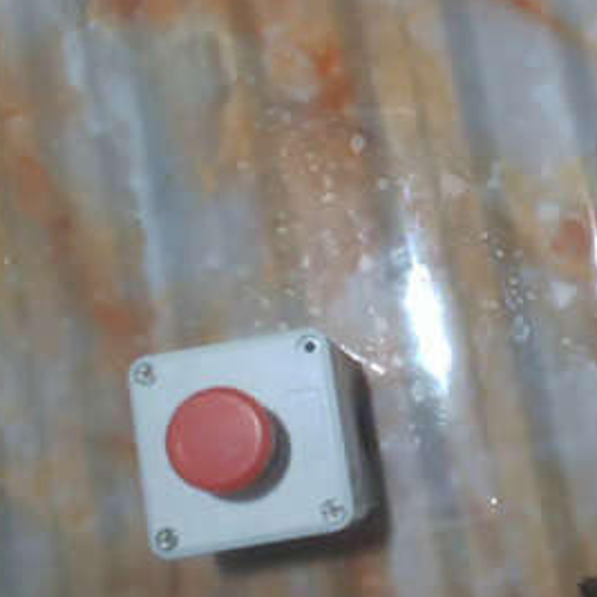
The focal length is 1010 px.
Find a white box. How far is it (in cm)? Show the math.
Position in the image: (287, 370)
Edge pixels: (236, 343), (268, 541)
Apparent size = √((268 - 236)² + (541 - 343)²) = 201 px
Actual size ≈ 6.9 cm
Distance = focal length · actual size / apparent size = 1010 · 6.9 / 201 = 34.7 cm
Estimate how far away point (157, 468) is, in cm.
34.8
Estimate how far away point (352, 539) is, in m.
0.412
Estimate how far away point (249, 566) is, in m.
0.413
